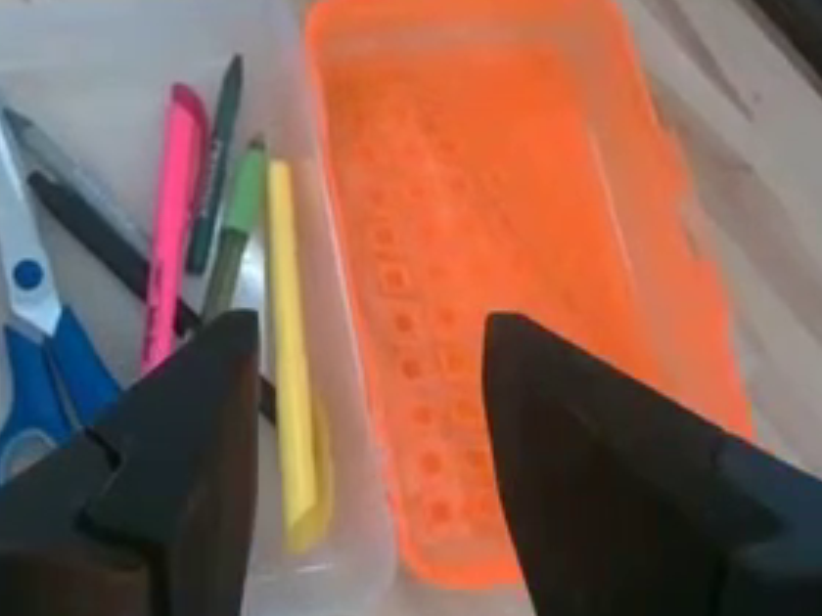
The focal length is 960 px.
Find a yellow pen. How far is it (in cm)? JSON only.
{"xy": [303, 491], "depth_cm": 30.2}
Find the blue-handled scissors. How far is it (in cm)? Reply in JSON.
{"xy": [42, 335], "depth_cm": 32.5}
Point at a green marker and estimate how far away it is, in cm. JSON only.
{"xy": [253, 165], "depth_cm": 35.1}
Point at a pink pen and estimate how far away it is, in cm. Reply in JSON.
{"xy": [186, 118], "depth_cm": 35.2}
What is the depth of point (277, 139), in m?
0.362
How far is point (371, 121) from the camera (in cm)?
38.3
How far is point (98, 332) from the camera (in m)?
0.333
